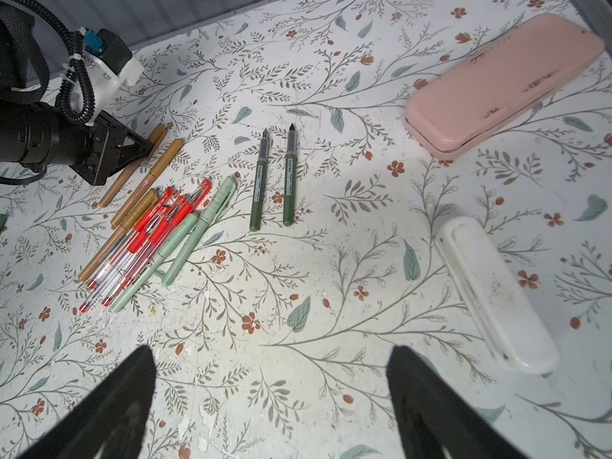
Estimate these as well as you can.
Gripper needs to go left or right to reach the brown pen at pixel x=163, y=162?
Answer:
left
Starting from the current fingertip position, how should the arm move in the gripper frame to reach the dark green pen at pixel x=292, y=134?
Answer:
right 17 mm, then up 5 mm, then forward 273 mm
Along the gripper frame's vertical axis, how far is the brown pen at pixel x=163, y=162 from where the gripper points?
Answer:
down 38 mm
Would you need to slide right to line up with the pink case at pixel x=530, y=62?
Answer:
yes
